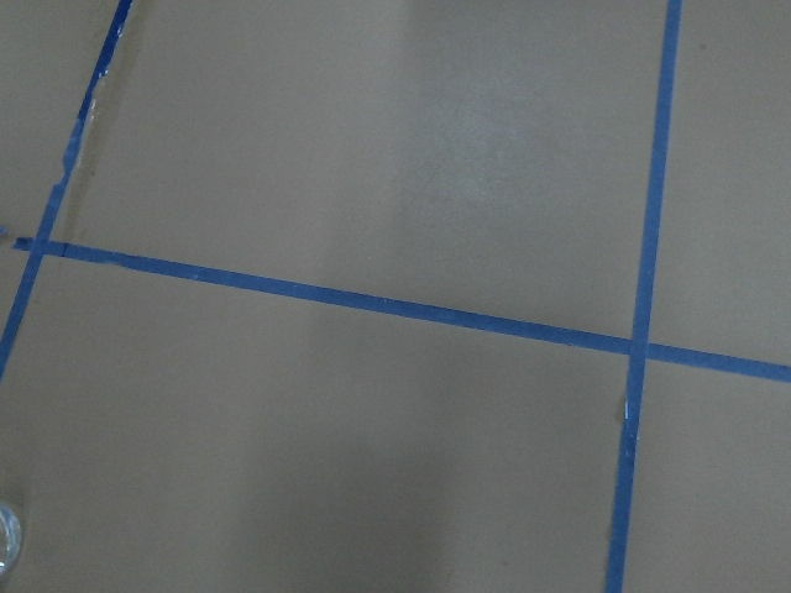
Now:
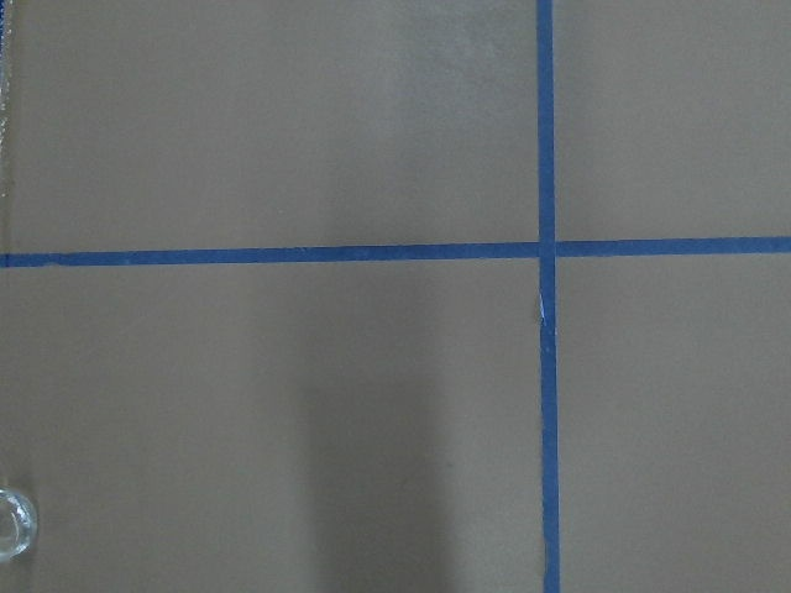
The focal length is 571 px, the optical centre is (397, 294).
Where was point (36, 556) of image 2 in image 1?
[9, 582]
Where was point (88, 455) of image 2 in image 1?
[98, 478]
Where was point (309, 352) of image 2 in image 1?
[370, 409]
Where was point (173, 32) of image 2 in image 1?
[294, 66]
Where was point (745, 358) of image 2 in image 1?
out of view
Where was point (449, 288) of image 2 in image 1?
[531, 369]
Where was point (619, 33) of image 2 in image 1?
[731, 156]
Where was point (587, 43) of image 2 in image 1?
[699, 159]
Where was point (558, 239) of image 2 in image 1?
[651, 340]
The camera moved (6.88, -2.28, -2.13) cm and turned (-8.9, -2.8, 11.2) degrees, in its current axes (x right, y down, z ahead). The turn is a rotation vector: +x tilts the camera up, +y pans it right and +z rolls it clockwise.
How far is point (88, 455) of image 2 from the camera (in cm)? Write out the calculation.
In image 1: (98, 478)
Lens distortion: small
With the camera's turn undone = (98, 478) rotated by (8.9, 2.8, -11.2) degrees = (174, 429)
Shift in x = 174 − 88 = 86 px
Pixels from centre = 174 − 397 = -223 px
Depth = (focal length × move right − pixels from centre × move ahead) ÷ shift = (571 × 6.88 − (-223) × (-2.13)) ÷ 86 = (3928.48 − 474.99) ÷ 86 = 3453.49 ÷ 86 = 40.2 cm
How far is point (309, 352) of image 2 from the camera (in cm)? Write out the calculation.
In image 1: (370, 409)
Lens distortion: small
With the camera's turn undone = (370, 409) rotated by (8.9, 2.8, -11.2) degrees = (412, 320)
Shift in x = 412 − 309 = 103 px
Pixels from centre = 412 − 397 = 15 px
Depth = (focal length × move right − pixels from centre × move ahead) ÷ shift = (571 × 6.88 − 15 × (-2.13)) ÷ 103 = (3928.48 − (-31.95)) ÷ 103 = 3960.43 ÷ 103 = 38.5 cm
